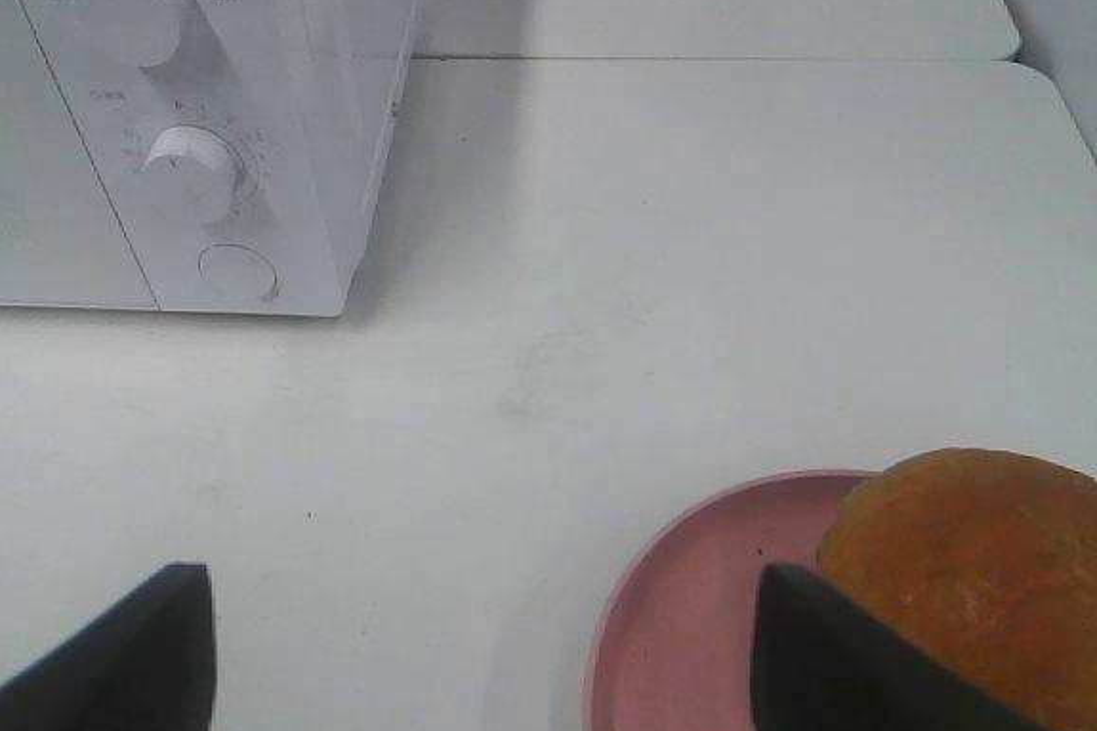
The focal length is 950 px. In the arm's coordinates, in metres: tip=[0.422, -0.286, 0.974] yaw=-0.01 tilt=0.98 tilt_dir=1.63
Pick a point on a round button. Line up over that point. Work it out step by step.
Round button: pixel (132, 2)
Spot straight below the gripper: below the image
Offset right in the image ≈ -0.120 m
Offset up in the image ≈ 0.244 m
Image right, in the arm's axes = (cos(yaw), sin(yaw)) = (cos(-0.01), sin(-0.01)) = (1.000, -0.010)
Image up, in the arm's axes = (-sin(yaw), cos(yaw)) = (0.010, 1.000)
Move = offset right × image right + offset up × image up = -0.120 × (1.000, -0.010) + 0.244 × (0.010, 1.000) = (-0.118, 0.245) m
Goal = tip + move = (0.422, -0.286) + (-0.118, 0.245) = (0.304, -0.041) m
Length of the move = √((-0.118)² + 0.245²) = 0.272 m
Lined up before the move (within 0.02 m)? 0.272 ≥ 0.02, so no
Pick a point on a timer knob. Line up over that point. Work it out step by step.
Timer knob: pixel (191, 170)
Spot straight below the gripper: below the image
Offset right in the image ≈ -0.123 m
Offset up in the image ≈ 0.239 m
Image right, in the arm's axes = (cos(yaw), sin(yaw)) = (cos(-0.01), sin(-0.01)) = (1.000, -0.010)
Image up, in the arm's axes = (-sin(yaw), cos(yaw)) = (0.010, 1.000)
Move = offset right × image right + offset up × image up = -0.123 × (1.000, -0.010) + 0.239 × (0.010, 1.000) = (-0.121, 0.240) m
Goal = tip + move = (0.422, -0.286) + (-0.121, 0.240) = (0.301, -0.046) m
Length of the move = √((-0.121)² + 0.240²) = 0.269 m
Lined up before the move (within 0.02 m)? 0.269 ≥ 0.02, so no
